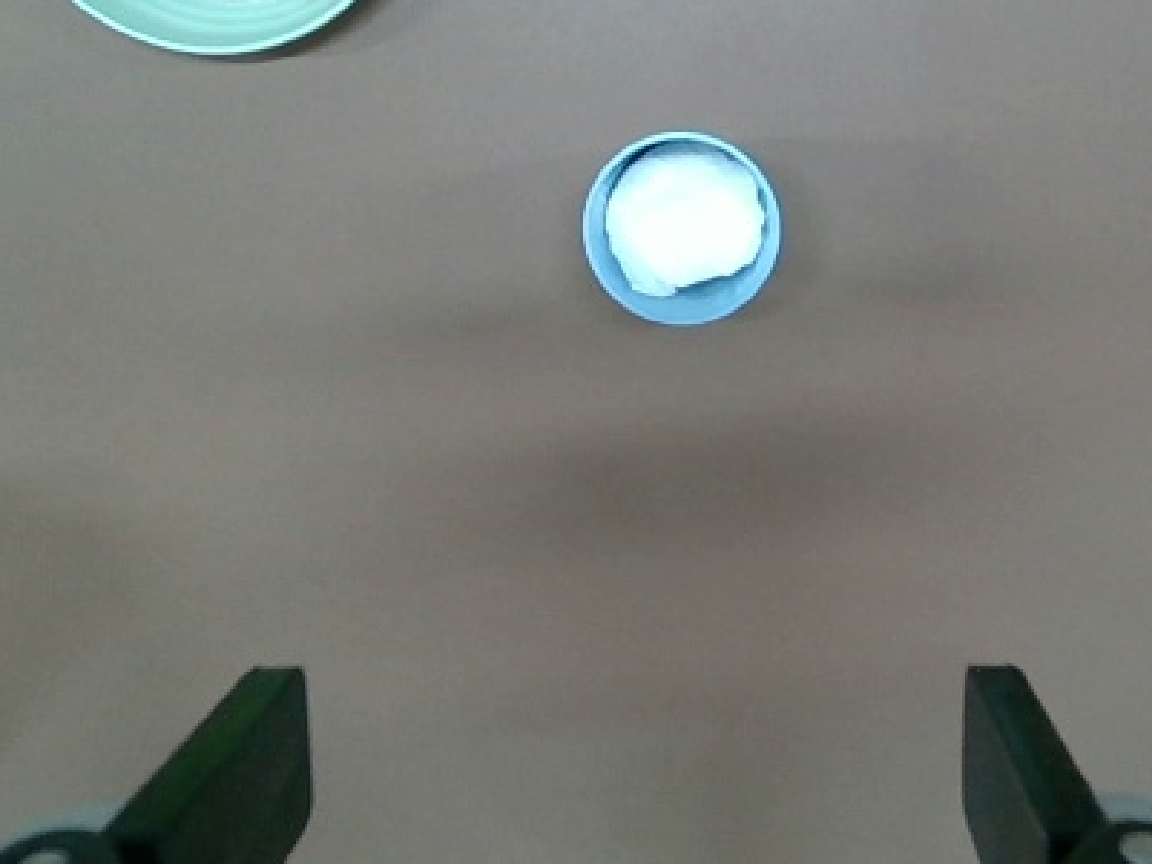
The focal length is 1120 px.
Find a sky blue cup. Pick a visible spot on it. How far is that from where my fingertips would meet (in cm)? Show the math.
Where the fingertips would meet: pixel (640, 691), depth ≈ 16.4 cm
Sky blue cup: pixel (705, 302), depth ≈ 49.9 cm
Ahead = object depth - fingertip depth = 49.9 - 16.4 = 33.5 cm
Right of the fingertips ≈ 0.8 cm
Down from the fingertips ≈ -4.8 cm
Total distance = √(ahead² + right² + down²) = √(33.5² + 0.8² + (-4.8)²) = 33.9 cm
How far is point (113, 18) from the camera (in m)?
0.510
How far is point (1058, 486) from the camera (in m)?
0.576
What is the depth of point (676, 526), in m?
0.580
